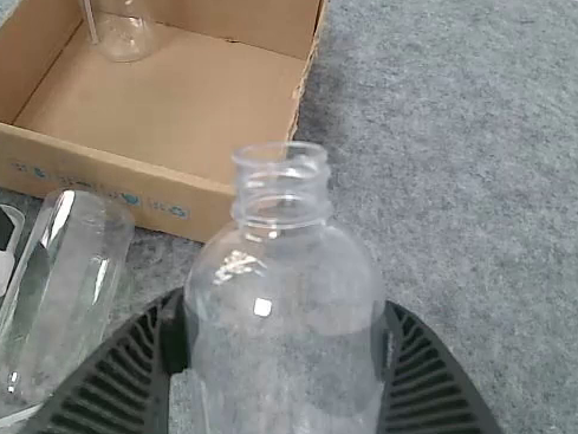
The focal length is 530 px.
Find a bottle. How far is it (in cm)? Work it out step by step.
Pixel: (284, 287)
Endpoints: (190, 329), (382, 319)
Apparent span = sqrt((382 - 190)^2 + (329 - 319)^2) = 192 px
Actual span: about 4.3 cm
Depth = focal length * actual span / apparent span = 530 * 4.3 / 192 = 11.9 cm
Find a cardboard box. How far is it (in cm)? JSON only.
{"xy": [43, 116], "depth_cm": 31.9}
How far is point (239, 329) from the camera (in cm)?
11.4
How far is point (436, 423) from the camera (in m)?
0.090
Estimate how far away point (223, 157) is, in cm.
31.3
